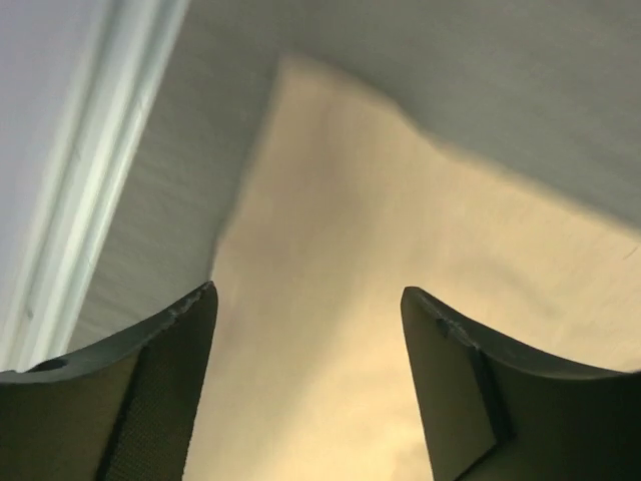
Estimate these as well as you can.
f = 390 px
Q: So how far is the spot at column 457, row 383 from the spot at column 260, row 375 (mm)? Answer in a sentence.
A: Taking depth into account, the spot at column 457, row 383 and the spot at column 260, row 375 are 172 millimetres apart.
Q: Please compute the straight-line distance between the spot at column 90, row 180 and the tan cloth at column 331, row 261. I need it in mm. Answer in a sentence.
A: The tan cloth at column 331, row 261 lies at a distance from the spot at column 90, row 180 of about 138 millimetres.
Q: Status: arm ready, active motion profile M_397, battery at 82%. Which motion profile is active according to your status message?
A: The active motion profile is M_397.
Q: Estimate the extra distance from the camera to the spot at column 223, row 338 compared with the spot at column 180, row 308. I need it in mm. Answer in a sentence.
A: The spot at column 223, row 338 is farther from the camera than the spot at column 180, row 308 by 122 millimetres.
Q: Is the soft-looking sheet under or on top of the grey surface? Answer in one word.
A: On
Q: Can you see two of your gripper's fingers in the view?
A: Yes, two gripper fingers are visible at the bottom of the view.
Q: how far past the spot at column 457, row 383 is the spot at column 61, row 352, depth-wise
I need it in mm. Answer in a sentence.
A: The depth offset of the spot at column 61, row 352 relative to the spot at column 457, row 383 is 151 millimetres.
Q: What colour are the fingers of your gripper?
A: They are black.
